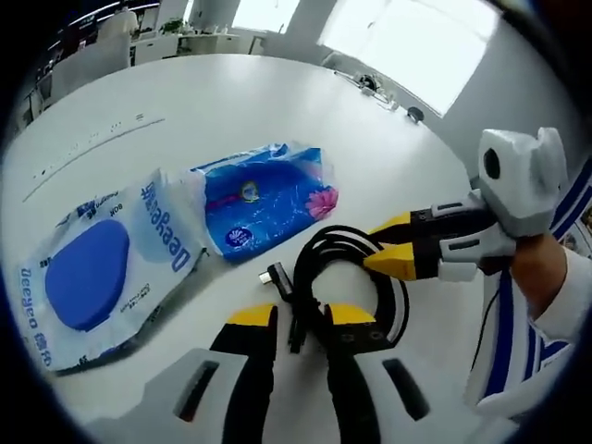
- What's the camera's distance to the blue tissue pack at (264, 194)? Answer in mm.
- 172 millimetres.
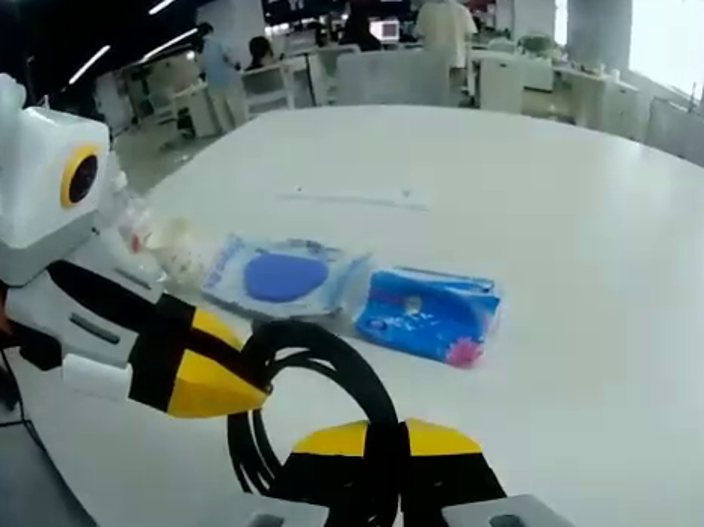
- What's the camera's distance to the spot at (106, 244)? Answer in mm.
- 571 millimetres.
